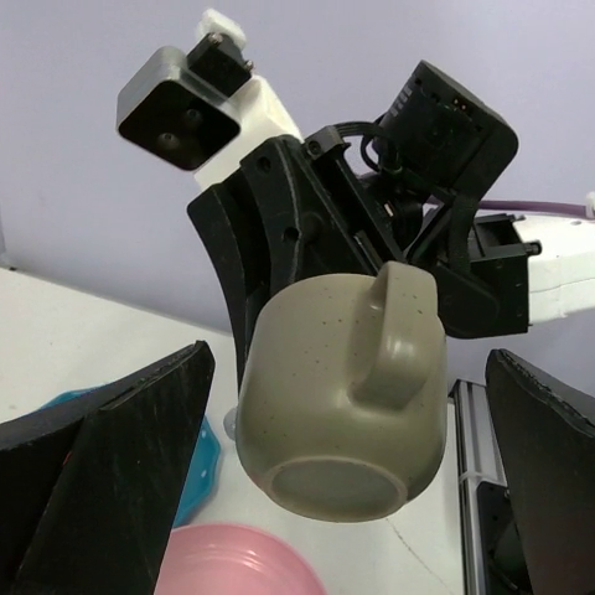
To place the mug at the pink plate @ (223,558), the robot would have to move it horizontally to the left in the image.
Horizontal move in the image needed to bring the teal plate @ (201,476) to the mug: right.
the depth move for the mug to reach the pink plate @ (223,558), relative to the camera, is farther
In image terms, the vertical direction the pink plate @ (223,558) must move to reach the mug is up.
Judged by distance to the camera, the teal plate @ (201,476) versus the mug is farther.
